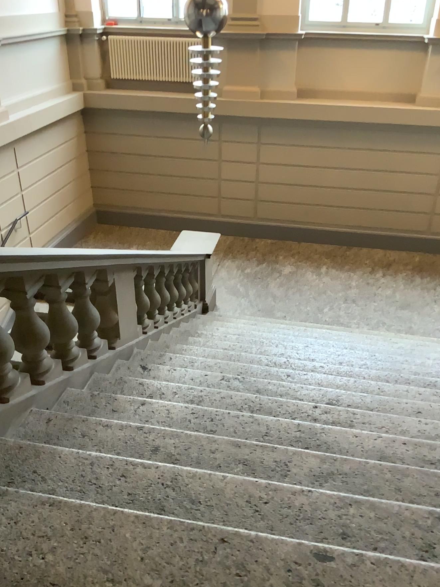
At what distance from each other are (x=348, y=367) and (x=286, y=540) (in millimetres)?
2589

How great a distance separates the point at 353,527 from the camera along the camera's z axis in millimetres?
1776

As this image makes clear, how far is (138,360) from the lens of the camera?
12.1ft

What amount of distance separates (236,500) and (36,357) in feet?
3.97

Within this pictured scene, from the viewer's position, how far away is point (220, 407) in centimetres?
288

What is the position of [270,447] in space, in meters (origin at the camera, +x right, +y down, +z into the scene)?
(0.23, 0.70, 2.40)

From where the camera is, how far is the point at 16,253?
220 cm

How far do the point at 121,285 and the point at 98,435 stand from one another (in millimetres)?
1438

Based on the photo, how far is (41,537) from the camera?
159 cm

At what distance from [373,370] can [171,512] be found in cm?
257

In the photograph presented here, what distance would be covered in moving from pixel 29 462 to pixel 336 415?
1665mm

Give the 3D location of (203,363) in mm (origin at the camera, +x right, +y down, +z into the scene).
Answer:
(-118, 503, 3843)

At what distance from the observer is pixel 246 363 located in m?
3.97

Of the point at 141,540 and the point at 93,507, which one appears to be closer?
the point at 141,540

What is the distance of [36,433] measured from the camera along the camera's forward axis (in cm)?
230

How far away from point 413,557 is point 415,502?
0.34m

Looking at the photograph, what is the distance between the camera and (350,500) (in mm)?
1941

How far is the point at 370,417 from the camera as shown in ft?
9.69

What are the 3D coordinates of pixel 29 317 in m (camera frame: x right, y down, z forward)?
(-0.88, 0.11, 2.44)

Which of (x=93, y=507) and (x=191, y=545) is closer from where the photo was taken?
(x=191, y=545)
